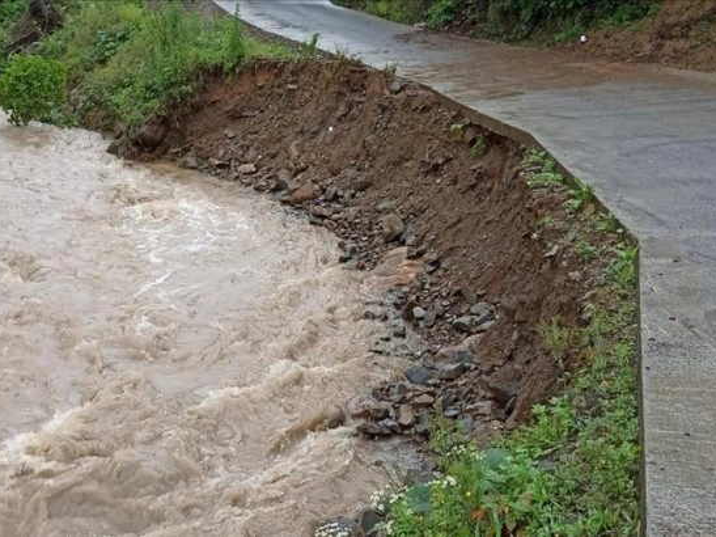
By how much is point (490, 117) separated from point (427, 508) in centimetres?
557

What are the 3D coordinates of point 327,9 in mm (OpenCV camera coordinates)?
(-890, -7626, 23657)

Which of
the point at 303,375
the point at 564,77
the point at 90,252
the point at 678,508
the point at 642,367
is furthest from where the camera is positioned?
the point at 564,77

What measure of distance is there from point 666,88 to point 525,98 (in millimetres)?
1752

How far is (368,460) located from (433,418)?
20.8 inches

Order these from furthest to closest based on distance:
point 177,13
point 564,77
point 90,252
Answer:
point 177,13, point 564,77, point 90,252

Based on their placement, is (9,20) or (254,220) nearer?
(254,220)

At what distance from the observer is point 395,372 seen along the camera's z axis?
21.2ft

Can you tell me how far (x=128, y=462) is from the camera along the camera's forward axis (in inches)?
206

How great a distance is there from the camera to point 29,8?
18994mm

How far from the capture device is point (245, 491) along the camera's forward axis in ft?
16.4

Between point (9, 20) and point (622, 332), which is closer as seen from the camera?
point (622, 332)

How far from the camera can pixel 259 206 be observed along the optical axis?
10.7m

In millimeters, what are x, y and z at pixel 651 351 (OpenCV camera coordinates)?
(1423, 403, 3934)

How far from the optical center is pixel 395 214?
926 centimetres

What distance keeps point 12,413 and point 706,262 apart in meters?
4.83

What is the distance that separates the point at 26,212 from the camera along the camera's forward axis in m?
9.93

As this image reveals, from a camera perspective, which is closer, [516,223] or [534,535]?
[534,535]

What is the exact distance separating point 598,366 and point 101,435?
3386mm

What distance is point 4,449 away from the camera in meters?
5.37

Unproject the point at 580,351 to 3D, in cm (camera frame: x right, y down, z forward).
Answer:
(127, 47, 462)

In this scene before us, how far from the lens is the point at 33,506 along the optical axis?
4865 millimetres

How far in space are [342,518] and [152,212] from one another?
21.4ft
